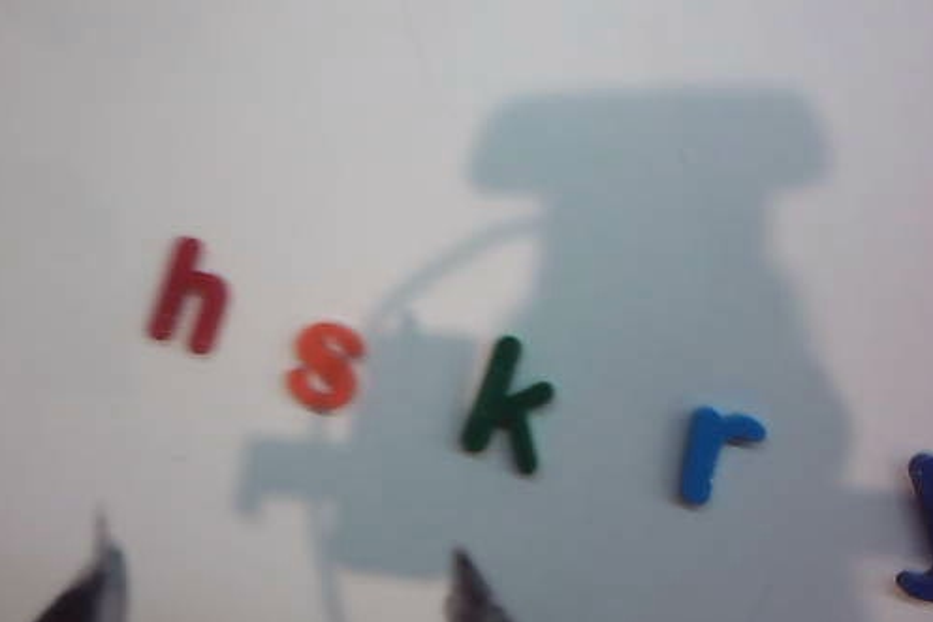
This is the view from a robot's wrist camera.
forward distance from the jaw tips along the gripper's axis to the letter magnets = 124 mm
